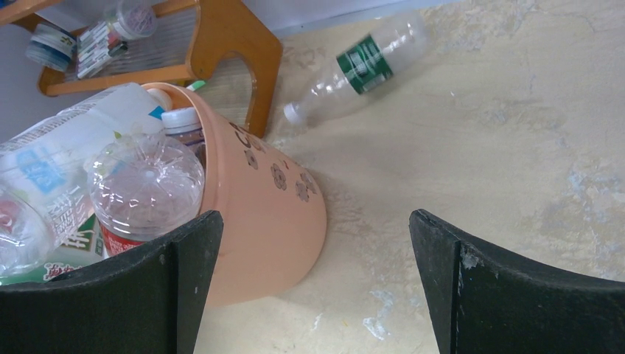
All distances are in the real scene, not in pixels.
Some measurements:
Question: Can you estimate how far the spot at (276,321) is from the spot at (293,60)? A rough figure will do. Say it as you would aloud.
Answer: Four hundred thirty-seven millimetres.

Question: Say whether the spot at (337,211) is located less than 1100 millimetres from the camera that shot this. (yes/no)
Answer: Yes.

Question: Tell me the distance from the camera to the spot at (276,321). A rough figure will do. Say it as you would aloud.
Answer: Four hundred sixty-eight millimetres.

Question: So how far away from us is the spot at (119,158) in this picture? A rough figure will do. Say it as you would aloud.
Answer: Two hundred six millimetres.

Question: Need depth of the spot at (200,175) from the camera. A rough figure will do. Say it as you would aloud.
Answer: Two hundred twenty-two millimetres.

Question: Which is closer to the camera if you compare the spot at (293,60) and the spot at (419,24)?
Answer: The spot at (419,24).

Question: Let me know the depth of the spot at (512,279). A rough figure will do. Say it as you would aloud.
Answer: Seventy-one millimetres.

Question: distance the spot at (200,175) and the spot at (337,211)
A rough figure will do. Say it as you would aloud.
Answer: Two hundred sixty-eight millimetres.

